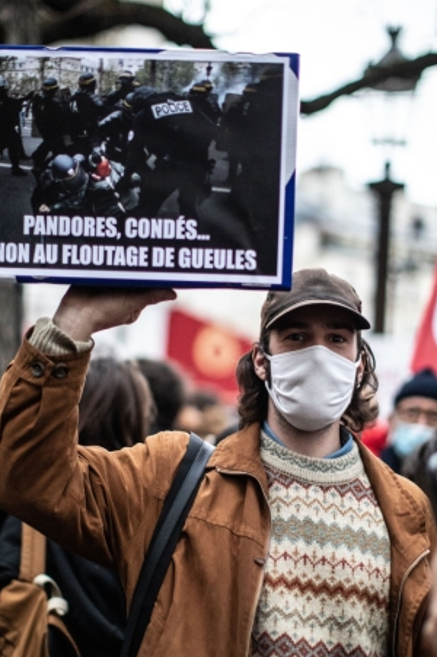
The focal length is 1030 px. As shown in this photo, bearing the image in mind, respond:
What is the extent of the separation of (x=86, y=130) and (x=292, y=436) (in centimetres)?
102

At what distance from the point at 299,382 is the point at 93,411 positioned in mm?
1006

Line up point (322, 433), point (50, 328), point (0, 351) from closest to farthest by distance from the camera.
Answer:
point (50, 328) < point (322, 433) < point (0, 351)

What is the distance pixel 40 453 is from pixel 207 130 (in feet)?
2.78

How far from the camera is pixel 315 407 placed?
2799mm

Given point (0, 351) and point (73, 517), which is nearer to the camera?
point (73, 517)

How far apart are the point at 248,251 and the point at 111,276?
0.33 metres

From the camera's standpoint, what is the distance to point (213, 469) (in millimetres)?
2708

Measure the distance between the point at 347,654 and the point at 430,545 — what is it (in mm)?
381

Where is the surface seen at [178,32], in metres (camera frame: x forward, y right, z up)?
(6.58, -0.25, 1.87)

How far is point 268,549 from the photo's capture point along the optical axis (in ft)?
8.49

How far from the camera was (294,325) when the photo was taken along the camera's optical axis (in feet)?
9.56

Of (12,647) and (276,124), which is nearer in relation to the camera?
(276,124)

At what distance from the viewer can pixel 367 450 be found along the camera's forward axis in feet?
9.67

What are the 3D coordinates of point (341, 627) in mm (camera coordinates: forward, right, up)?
(2552, 309, -749)

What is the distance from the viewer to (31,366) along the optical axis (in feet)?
7.71

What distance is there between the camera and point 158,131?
95.2 inches

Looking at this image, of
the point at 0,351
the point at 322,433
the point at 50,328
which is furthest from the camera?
the point at 0,351

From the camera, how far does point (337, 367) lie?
287cm

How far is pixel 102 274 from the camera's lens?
2401mm

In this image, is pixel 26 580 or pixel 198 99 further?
pixel 26 580

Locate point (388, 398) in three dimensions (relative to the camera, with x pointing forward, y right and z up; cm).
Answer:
(883, 146, -60)

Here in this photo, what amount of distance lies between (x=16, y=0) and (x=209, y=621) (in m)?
4.37
